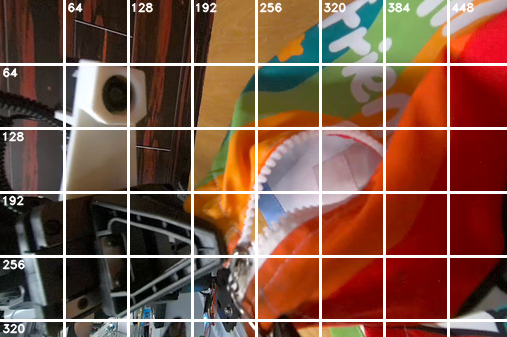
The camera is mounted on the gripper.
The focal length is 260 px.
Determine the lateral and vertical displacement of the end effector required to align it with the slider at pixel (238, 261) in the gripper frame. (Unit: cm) right by 0.7 centimeters, up by 1.1 centimeters
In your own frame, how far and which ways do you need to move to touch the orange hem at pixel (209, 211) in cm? left by 0.6 centimeters, up by 2.0 centimeters, forward by 4.3 centimeters
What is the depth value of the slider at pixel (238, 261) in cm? approximately 10.8 centimeters
